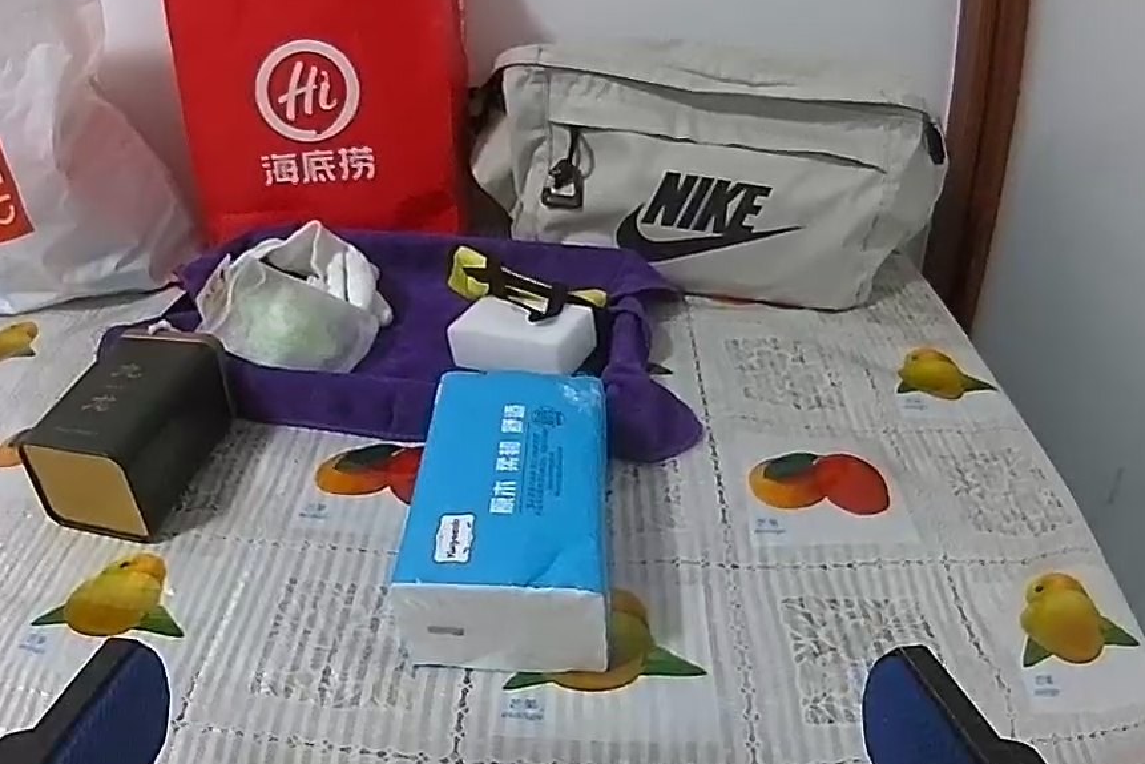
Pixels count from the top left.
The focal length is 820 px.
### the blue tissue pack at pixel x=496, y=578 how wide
about 8.5 cm

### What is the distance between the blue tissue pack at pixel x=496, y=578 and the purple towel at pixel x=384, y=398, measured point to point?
about 18.6 cm

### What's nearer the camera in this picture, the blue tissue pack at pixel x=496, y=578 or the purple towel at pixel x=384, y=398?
the blue tissue pack

